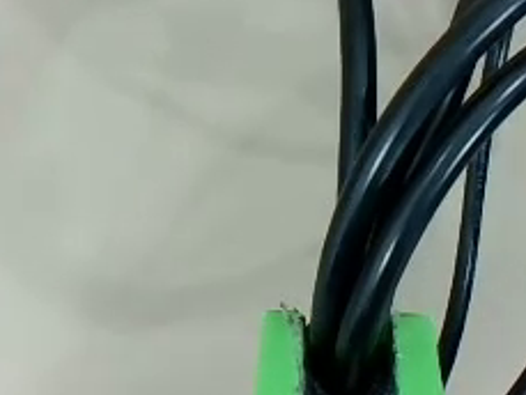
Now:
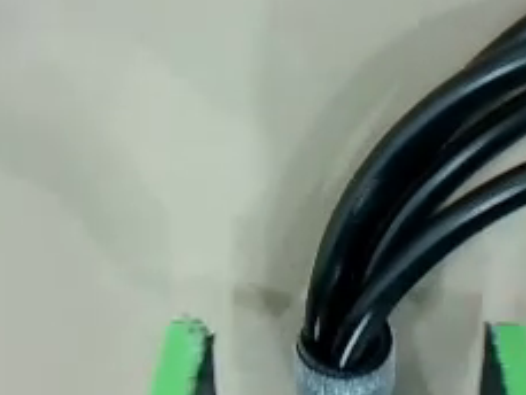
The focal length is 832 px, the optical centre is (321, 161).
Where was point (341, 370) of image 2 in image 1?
moved
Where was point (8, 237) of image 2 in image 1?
out of view
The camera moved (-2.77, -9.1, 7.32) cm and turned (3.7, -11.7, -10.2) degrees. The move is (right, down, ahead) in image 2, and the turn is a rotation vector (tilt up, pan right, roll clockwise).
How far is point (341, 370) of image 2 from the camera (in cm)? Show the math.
Same point in image 1: it moved, so can't triangulate
Depth: about 14.5 cm
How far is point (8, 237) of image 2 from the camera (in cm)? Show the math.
Same point in image 1: out of view, so can't triangulate
Depth: about 16.9 cm
